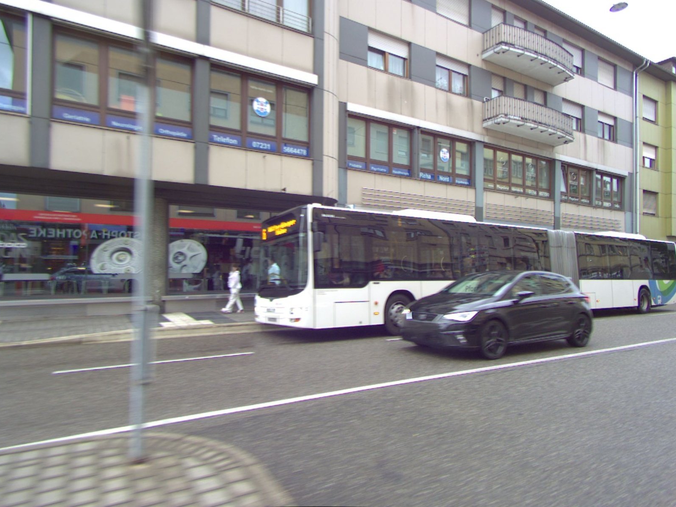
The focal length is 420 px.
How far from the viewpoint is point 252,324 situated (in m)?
10.3

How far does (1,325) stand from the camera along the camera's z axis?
950 cm

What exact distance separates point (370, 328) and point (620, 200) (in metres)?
22.4

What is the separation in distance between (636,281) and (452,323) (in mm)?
12654

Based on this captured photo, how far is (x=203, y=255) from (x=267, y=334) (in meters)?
3.64

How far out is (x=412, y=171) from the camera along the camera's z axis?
1686cm

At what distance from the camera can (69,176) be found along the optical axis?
31.7 feet

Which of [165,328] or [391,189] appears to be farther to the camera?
[391,189]

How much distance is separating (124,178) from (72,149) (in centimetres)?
121

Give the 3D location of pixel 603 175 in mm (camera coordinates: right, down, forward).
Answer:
(16913, -4768, 27294)

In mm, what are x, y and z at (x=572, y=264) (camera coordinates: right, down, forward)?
(7576, 347, 13796)

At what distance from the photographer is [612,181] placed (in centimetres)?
2581

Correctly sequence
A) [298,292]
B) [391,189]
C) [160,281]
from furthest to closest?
[391,189]
[160,281]
[298,292]

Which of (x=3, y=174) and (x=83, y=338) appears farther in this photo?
(x=3, y=174)

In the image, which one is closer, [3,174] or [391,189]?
[3,174]

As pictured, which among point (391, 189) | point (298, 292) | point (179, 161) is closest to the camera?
point (298, 292)

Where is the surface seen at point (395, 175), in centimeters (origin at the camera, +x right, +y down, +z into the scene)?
(221, -292, 1629)

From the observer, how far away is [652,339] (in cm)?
928

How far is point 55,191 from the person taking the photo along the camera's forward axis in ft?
33.2

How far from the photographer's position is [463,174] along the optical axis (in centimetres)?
1869

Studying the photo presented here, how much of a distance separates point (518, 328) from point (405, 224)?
12.5ft

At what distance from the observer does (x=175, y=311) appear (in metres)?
11.8

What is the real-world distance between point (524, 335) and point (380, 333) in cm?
350
